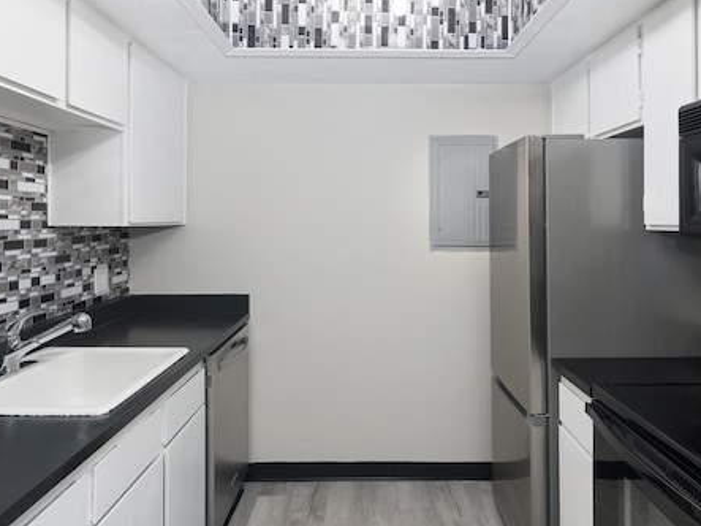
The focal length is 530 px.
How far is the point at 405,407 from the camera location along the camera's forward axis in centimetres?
293

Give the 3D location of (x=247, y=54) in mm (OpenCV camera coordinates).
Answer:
(-470, -953, 2475)

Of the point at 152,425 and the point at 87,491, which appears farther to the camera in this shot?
the point at 152,425

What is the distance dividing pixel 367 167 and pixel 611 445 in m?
1.91

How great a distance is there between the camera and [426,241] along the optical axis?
9.55 ft

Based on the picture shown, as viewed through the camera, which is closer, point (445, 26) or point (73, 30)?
point (73, 30)

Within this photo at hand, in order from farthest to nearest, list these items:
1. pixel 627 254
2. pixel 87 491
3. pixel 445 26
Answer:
pixel 445 26, pixel 627 254, pixel 87 491

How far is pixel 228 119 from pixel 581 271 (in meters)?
1.97

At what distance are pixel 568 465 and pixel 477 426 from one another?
111 centimetres

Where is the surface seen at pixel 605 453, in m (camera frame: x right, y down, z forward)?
(0.71, 0.53, 1.46)

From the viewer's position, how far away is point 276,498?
2743mm

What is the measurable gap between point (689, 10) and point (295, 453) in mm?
2625

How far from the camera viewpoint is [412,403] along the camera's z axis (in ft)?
9.61

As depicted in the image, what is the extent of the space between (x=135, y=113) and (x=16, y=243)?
69 cm

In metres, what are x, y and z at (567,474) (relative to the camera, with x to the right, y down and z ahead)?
(0.75, 0.74, 1.83)

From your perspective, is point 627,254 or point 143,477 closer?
point 143,477

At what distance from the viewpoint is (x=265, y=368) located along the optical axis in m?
2.95

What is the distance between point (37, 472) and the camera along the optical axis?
1032 mm

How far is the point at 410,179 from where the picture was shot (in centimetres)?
291

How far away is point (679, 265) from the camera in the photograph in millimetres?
1946

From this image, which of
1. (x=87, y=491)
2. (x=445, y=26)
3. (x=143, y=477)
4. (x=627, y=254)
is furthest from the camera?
(x=445, y=26)

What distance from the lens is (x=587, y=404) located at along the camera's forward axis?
1.58 m

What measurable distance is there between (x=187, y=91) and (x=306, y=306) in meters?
1.33
